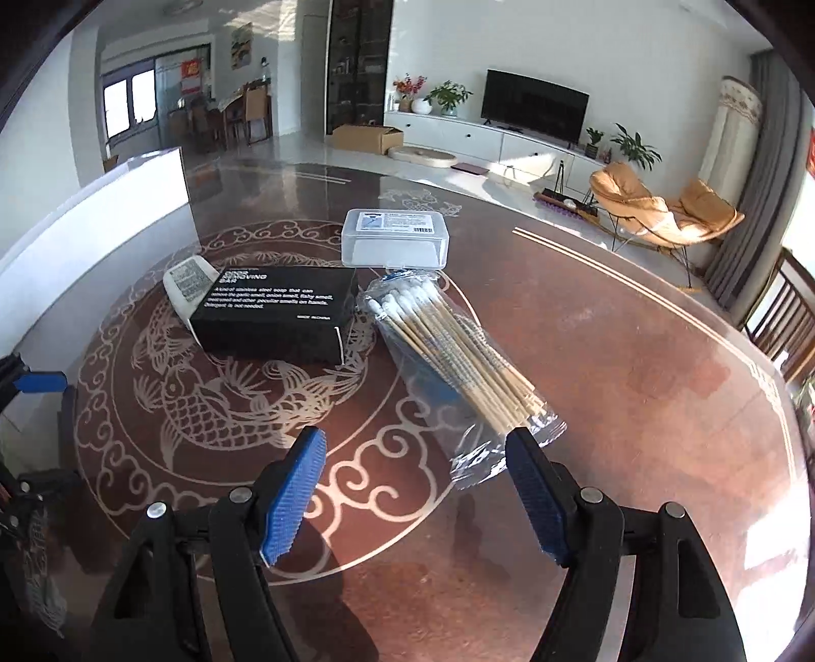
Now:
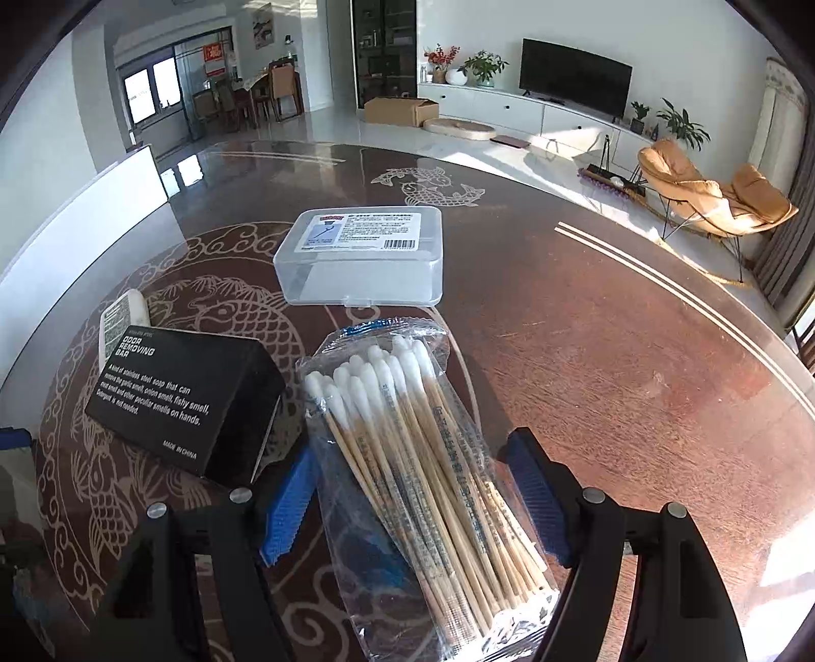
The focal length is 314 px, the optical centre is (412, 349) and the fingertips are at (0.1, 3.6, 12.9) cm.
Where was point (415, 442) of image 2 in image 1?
[442, 323]
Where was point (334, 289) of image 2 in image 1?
[380, 256]
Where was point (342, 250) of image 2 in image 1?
[387, 231]
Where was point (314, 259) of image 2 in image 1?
[370, 236]
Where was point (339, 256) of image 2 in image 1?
[385, 235]
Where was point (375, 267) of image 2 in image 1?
[407, 243]
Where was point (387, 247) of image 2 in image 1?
[416, 231]
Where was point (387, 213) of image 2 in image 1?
[409, 214]
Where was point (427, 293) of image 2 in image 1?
[439, 260]
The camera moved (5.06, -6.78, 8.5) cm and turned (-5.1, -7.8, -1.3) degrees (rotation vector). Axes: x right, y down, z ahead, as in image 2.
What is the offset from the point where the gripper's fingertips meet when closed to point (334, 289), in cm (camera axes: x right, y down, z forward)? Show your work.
Match in image 1: (380, 256)
Lens distortion: small
Without the rotation = (380, 256) rotated by (5.1, 7.8, 1.3) degrees = (425, 225)
Disparity in x = 425 - 334 = 91 px
Pixels from centre = 425 - 412 = 13 px
Depth = (focal length * move right - pixels from centre * move ahead) / disparity = (314 * 5.06 - 13 * 8.5) / 91 = (1588.84 - 110.5) / 91 = 1478.34 / 91 = 16.2 cm
Right of the camera ≈ -4.2 cm
Down from the camera ≈ -3.2 cm
Offset = (right, down, depth) - fingertips = (-4.2, -3.2, 16.2) - (0.1, 3.6, 12.9) = (-4.3, -6.8, 3.3) cm
Between the fingers? no
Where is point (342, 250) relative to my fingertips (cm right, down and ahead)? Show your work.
Match in image 1: (387, 231)
Lens distortion: small
Without the rotation = (387, 231) rotated by (5.1, 7.8, 1.3) degrees = (433, 198)
Disparity in x = 433 - 342 = 91 px
Pixels from centre = 433 - 412 = 21 px
Depth = (focal length * move right - pixels from centre * move ahead) / disparity = (314 * 5.06 - 21 * 8.5) / 91 = (1588.84 - 178.5) / 91 = 1410.34 / 91 = 15.5 cm
Right of the camera ≈ -3.7 cm
Down from the camera ≈ -5.2 cm
Offset = (right, down, depth) - fingertips = (-3.7, -5.2, 15.5) - (0.1, 3.6, 12.9) = (-3.8, -8.8, 2.6) cm
Between the fingers? no
